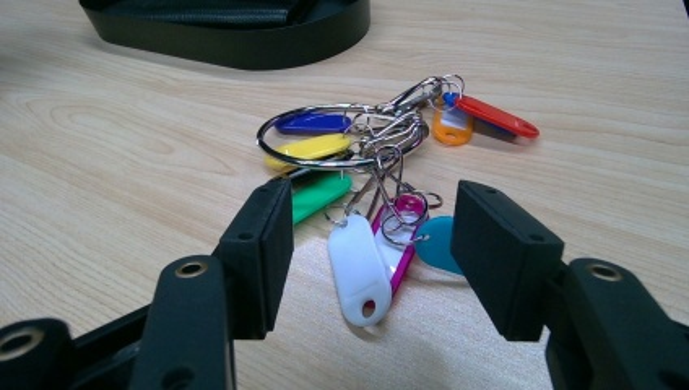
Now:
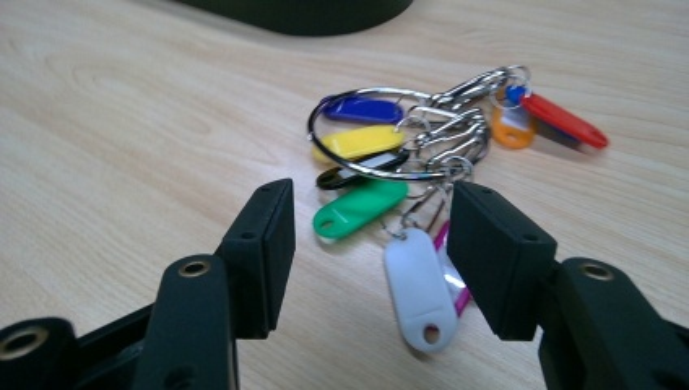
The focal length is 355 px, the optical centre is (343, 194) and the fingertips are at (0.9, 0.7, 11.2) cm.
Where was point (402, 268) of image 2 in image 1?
[343, 253]
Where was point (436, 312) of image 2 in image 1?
[372, 287]
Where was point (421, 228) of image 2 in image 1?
[361, 215]
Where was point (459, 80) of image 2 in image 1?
[400, 91]
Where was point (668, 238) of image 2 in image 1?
[598, 210]
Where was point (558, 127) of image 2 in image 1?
[491, 122]
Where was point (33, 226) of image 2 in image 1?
out of view
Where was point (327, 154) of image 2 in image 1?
[283, 160]
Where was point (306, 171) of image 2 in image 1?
[258, 177]
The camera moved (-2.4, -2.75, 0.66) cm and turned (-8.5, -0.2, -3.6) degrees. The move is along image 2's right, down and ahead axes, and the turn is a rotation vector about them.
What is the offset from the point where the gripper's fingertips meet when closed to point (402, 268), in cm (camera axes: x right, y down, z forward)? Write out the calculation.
Match in image 1: (343, 253)
Lens distortion: small
Corrected for the turn = (343, 253) rotated by (8.5, 0.2, 3.6) degrees = (342, 200)
Disparity in y = 200 - 268 = -68 px
Pixels from centre = 200 - 194 = 6 px
Depth = (focal length * move down - pixels from centre * move ahead) / disparity = (355 * (-2.75) - 6 * 0.66) / (-68) = (-976.25 - 3.96) / (-68) = -980.21 / (-68) = 14.4 cm
Right of the camera = (x - centre x) * depth / focal length = (402 - 343) * 14.4 / 355 = 2.4 cm
Down from the camera = (y - centre y) * depth / focal length = (268 - 194) * 14.4 / 355 = 3.0 cm
Offset = (right, down, depth) - fingertips = (2.4, 3.0, 14.4) - (0.9, 0.7, 11.2) = (1.5, 2.3, 3.2) cm
Would closing now pinch that exact spot? no
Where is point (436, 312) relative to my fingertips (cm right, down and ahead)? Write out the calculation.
Match in image 1: (372, 287)
Lens distortion: small
Corrected for the turn = (372, 287) rotated by (8.5, 0.2, 3.6) degrees = (368, 234)
Disparity in y = 234 - 312 = -78 px
Pixels from centre = 234 - 194 = 40 px
Depth = (focal length * move down - pixels from centre * move ahead) / disparity = (355 * (-2.75) - 40 * 0.66) / (-78) = (-976.25 - 26.4) / (-78) = -1002.65 / (-78) = 12.9 cm
Right of the camera = (x - centre x) * depth / focal length = (436 - 343) * 12.9 / 355 = 3.4 cm
Down from the camera = (y - centre y) * depth / focal length = (312 - 194) * 12.9 / 355 = 4.3 cm
Offset = (right, down, depth) - fingertips = (3.4, 4.3, 12.9) - (0.9, 0.7, 11.2) = (2.5, 3.6, 1.7) cm
Would closing now pinch that exact spot? no
